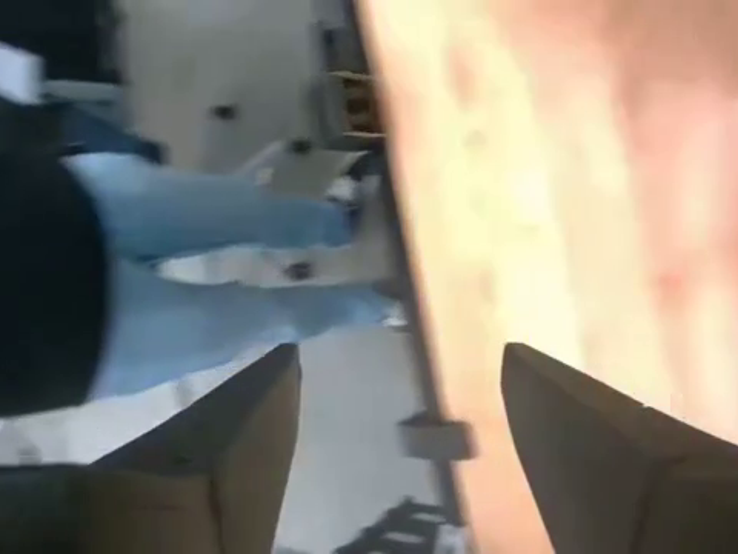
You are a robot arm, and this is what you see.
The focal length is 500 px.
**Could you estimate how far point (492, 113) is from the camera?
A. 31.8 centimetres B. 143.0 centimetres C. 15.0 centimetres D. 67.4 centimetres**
A. 31.8 centimetres

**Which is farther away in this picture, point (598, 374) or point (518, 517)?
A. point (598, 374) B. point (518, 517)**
B. point (518, 517)

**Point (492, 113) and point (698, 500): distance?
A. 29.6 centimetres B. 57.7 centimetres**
A. 29.6 centimetres

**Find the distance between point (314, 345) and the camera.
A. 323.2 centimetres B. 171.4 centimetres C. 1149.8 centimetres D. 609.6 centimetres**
B. 171.4 centimetres

